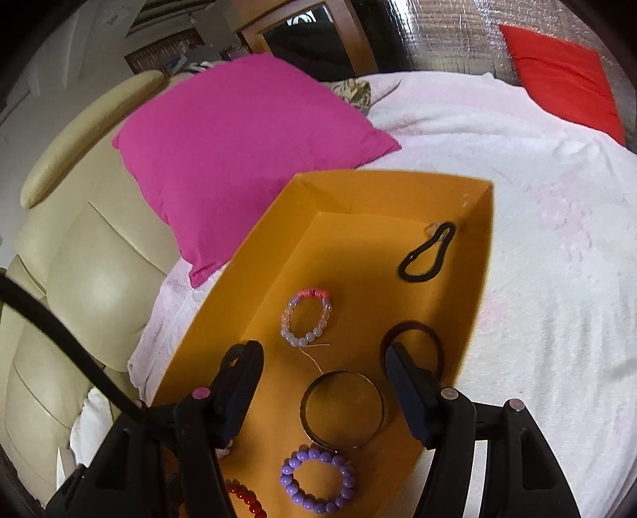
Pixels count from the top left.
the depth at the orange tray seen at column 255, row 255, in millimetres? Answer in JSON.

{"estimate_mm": 231}

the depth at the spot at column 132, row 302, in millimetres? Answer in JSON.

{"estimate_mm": 317}

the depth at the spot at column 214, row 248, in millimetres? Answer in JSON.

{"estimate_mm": 300}

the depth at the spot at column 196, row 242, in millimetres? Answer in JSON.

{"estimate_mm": 287}

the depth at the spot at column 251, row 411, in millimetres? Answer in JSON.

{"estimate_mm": 181}

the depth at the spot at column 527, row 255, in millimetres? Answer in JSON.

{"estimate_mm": 162}

